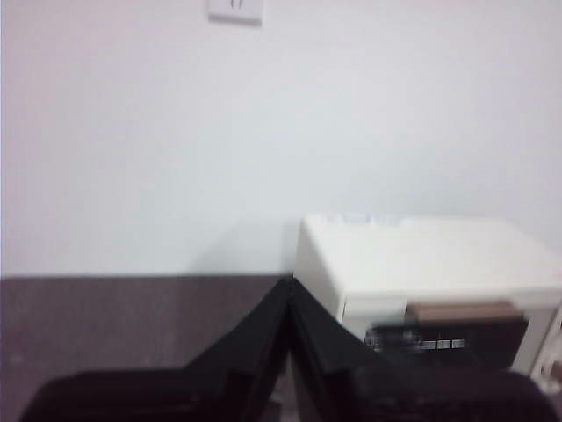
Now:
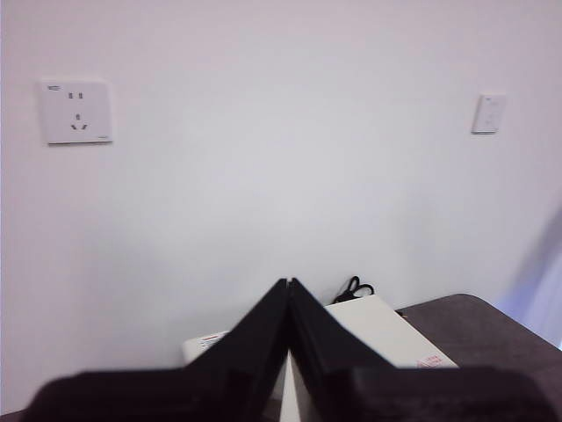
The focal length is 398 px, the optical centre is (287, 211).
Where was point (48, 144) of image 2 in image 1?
[209, 17]
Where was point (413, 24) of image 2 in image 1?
out of view
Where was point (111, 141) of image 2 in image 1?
[261, 23]
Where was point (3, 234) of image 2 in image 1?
[159, 98]
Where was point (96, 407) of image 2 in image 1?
on the gripper
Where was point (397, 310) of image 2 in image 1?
hidden
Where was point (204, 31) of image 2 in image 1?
out of view
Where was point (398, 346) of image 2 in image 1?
[528, 258]
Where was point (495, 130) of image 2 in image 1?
out of view
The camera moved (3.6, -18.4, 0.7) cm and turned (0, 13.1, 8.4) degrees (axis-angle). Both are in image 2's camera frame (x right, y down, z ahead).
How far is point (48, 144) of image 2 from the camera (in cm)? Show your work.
Match in image 1: (209, 17)
Lens distortion: small
With the camera's turn undone = (209, 17) rotated by (0, -13.1, -8.4) degrees = (77, 22)
Shift in y = 22 - 144 = -122 px
Pixels from centre = 22 - 211 = -189 px
Depth = (focal length * move down - pixels from centre * move ahead) / shift = (398 * (-18.4) - (-189) * 0.7) / (-122) = (-7323.2 - (-132.3)) / (-122) = -7190.9 / (-122) = 58.9 cm
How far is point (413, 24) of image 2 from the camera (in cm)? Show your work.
Match in image 1: out of view, so can't triangulate
Depth by eye ~ 78.3 cm
